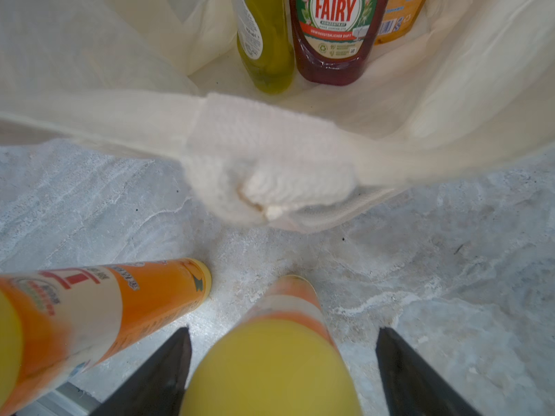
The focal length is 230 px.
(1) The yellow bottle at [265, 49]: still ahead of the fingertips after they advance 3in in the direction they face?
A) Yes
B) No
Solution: A
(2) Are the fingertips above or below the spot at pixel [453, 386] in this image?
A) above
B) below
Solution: A
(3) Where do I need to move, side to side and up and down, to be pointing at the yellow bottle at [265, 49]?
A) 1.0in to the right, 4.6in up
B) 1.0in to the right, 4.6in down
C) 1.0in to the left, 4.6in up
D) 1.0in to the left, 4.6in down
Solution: C
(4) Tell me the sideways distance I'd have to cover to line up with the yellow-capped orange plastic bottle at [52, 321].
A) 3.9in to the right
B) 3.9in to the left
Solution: B
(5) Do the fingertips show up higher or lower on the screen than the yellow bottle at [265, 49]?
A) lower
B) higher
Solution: A
